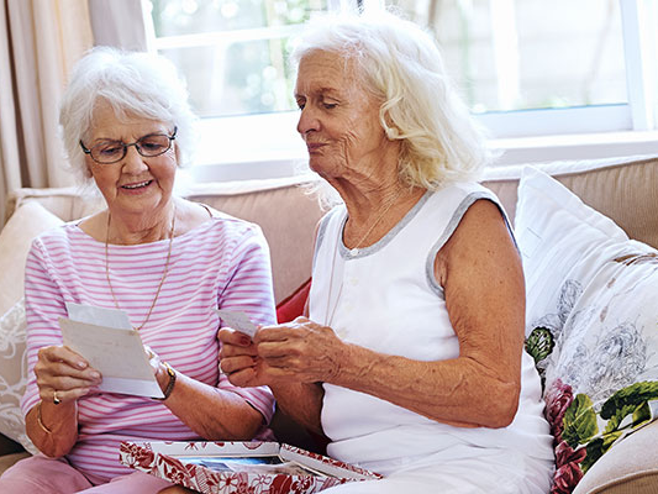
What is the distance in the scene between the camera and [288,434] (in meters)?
1.96

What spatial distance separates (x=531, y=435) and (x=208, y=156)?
5.70 feet

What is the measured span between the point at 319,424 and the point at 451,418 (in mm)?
331

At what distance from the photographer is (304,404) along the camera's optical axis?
1.70 metres

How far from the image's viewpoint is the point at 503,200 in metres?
2.06

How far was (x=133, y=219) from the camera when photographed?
6.41ft

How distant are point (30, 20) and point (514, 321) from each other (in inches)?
81.2

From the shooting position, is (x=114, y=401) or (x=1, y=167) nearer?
(x=114, y=401)

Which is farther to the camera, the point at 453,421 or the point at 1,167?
the point at 1,167

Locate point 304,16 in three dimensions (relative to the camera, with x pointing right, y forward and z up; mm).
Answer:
(-80, 3110, 747)

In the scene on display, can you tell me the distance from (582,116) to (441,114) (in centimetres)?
129

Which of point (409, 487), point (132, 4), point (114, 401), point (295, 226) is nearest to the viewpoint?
point (409, 487)

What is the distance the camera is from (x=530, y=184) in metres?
1.93

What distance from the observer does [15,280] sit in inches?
92.0

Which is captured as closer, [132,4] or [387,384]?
[387,384]

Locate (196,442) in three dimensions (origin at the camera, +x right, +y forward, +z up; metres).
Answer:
(-0.22, 1.56, -0.32)

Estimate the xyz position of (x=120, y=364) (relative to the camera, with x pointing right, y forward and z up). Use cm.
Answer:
(-34, 155, -19)

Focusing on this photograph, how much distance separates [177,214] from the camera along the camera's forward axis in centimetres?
202

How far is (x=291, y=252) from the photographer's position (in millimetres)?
2176

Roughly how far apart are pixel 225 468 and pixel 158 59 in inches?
36.4

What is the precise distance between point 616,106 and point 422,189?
132cm

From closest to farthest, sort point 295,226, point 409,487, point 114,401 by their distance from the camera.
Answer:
point 409,487, point 114,401, point 295,226

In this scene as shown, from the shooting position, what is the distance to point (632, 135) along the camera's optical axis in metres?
2.54
